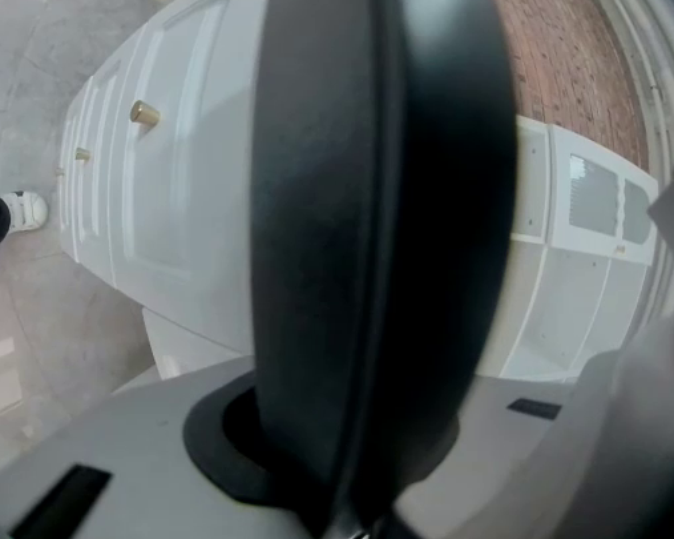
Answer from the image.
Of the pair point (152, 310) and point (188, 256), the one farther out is point (152, 310).
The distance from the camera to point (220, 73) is 9 cm.
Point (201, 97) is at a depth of 10 cm.
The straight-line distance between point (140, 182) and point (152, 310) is 13 cm.
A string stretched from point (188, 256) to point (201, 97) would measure 13 cm.
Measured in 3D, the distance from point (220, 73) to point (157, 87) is 9 cm.
